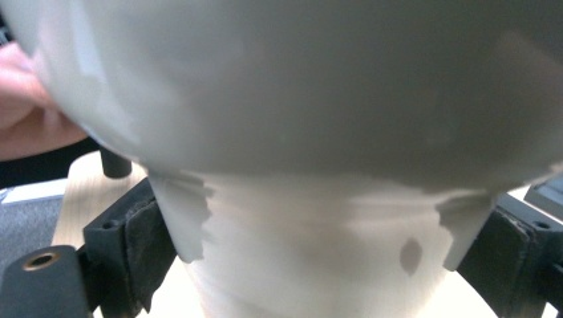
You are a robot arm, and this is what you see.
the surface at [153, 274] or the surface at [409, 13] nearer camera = the surface at [409, 13]
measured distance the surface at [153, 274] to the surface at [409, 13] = 8 cm
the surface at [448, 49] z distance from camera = 4 cm
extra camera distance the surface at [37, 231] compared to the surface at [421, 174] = 102 cm
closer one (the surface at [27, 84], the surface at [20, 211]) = the surface at [27, 84]
